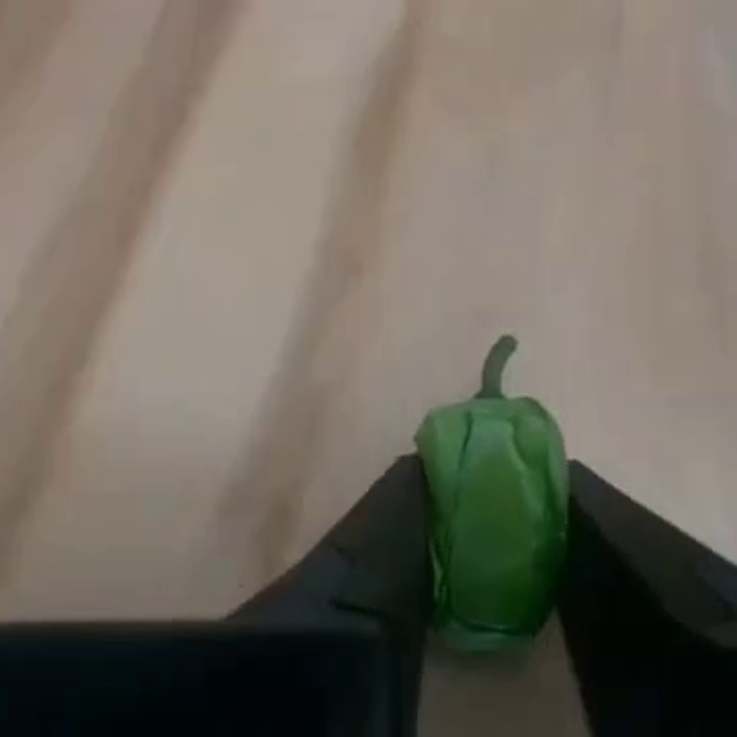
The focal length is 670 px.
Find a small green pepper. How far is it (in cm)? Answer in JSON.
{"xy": [492, 502], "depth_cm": 8.9}
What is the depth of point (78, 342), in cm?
13.1
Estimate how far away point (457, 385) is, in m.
0.122
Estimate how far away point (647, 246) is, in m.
0.132
